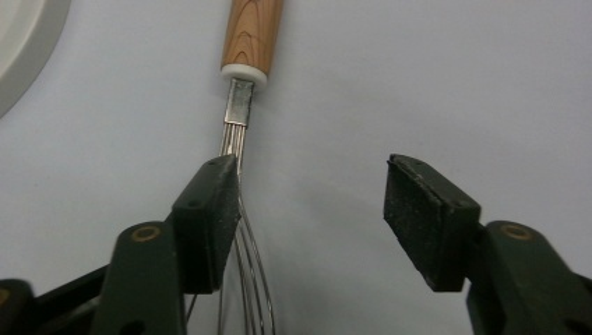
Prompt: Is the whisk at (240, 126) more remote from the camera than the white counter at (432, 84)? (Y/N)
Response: N

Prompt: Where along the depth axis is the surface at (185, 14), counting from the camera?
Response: 15.1 cm

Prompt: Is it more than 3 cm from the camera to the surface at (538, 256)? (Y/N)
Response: Y

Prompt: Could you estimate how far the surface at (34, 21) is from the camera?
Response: 13.6 cm

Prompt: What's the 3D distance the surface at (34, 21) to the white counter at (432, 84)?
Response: 18.8 cm

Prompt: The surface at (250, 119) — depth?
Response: 14.3 cm

